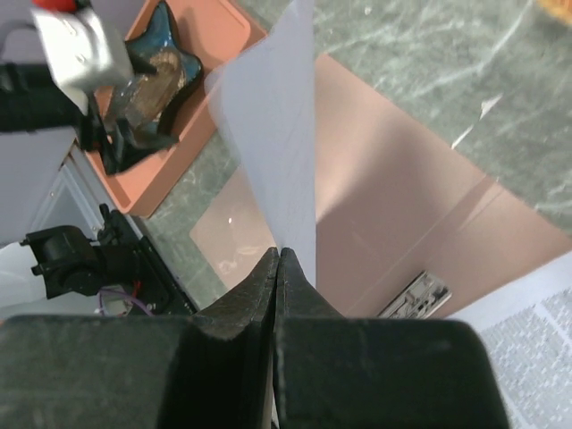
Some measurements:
Of the point at (372,161) and the point at (35,204), which is a longer way from the camera? the point at (35,204)
What's the camera depth reading for the point at (483,125), in inches? 13.1 inches
Where along the depth axis is the point at (29,293), counting from the camera, in inches? 16.3 inches
How far do you reckon the point at (402,108) is from the point at (29,293), in inches? 18.9 inches
Relative to the camera, is the point at (84,56) farther off than the point at (436,102)? no
How far are the point at (372,161) and the point at (436,102) from each other, in inches? 3.4 inches
